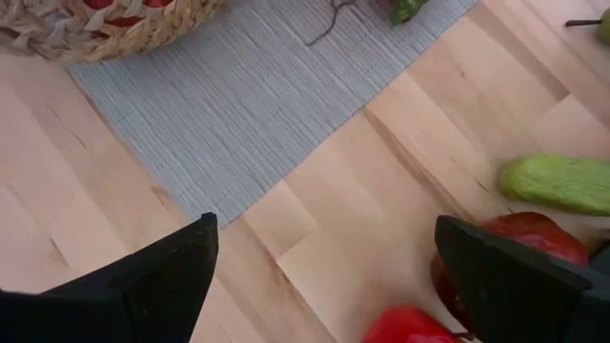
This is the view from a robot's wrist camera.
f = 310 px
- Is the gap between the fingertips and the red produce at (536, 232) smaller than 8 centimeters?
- No.
